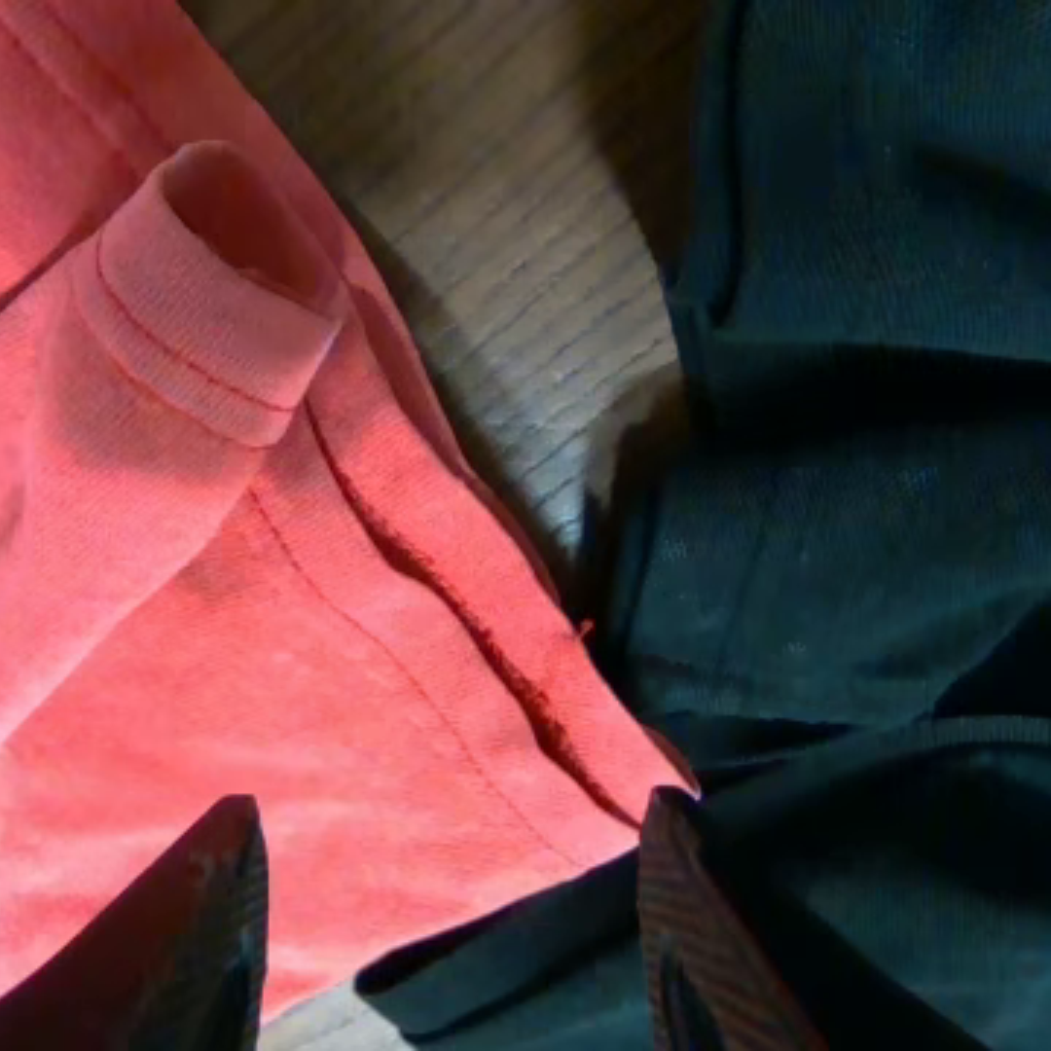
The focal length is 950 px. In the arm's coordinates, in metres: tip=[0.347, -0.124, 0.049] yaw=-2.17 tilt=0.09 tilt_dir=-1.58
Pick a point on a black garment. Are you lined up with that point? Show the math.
Black garment: at (1011, 535)
Going straight down, the gripper lands at: (424, 649)
Offset right in the image ≈ 0.081 m
Offset up in the image ≈ 0.019 m
Image right, in the arm's axes = (cos(yaw), sin(yaw)) = (cos(-2.17), sin(-2.17)) = (-0.564, -0.826)
Image up, in the arm's axes = (-sin(yaw), cos(yaw)) = (0.826, -0.564)
Move = offset right · image right + offset up · image up = 0.081 · (-0.564, -0.826) + 0.019 · (0.826, -0.564) = (-0.030, -0.078) m
Goal = tip + move = (0.347, -0.124) + (-0.030, -0.078) = (0.317, -0.202) m
Length of the move = √((-0.030)² + (-0.078)²) = 0.084 m
Lined up (within 0.02 m)? 0.084 ≥ 0.02, so no
